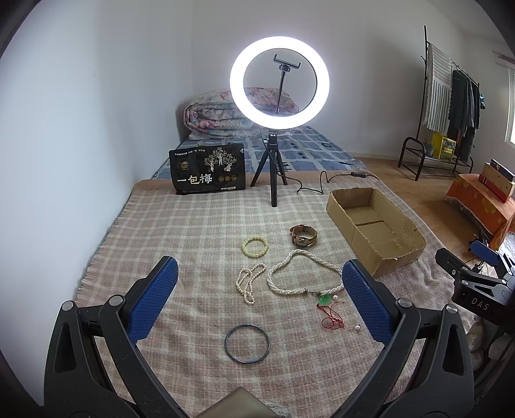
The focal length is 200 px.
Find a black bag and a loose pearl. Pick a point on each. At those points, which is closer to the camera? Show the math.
Black bag: at (209, 173), depth: about 59.8 cm
Loose pearl: at (356, 327), depth: about 25.6 cm
Depths: 25.6 < 59.8
Answer: loose pearl
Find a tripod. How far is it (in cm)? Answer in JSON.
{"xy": [274, 179], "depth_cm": 56.9}
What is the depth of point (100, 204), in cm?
42.2
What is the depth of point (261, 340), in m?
0.26
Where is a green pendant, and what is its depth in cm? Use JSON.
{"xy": [325, 300], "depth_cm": 31.2}
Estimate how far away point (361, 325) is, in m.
0.26
